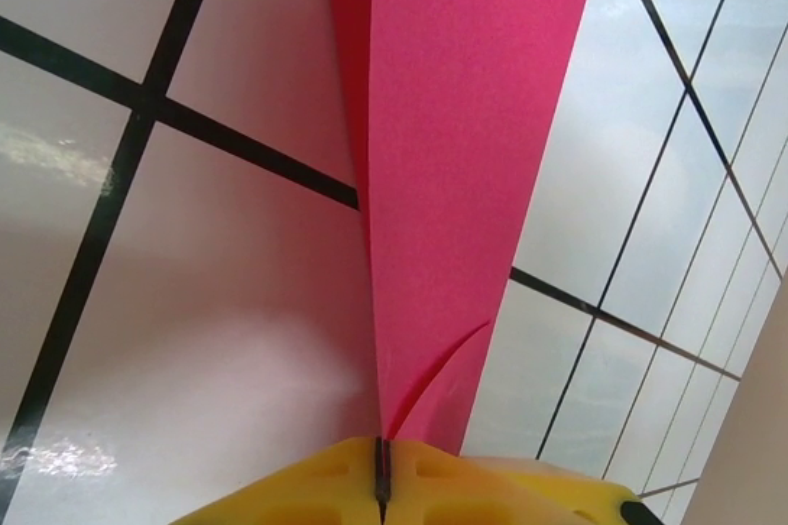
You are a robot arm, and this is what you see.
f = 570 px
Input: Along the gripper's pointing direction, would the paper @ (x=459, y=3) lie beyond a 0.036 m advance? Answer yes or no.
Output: Yes
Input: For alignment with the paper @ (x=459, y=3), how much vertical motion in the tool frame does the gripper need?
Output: Up by 0.067 m
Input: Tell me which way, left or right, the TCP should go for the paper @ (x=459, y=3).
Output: Right
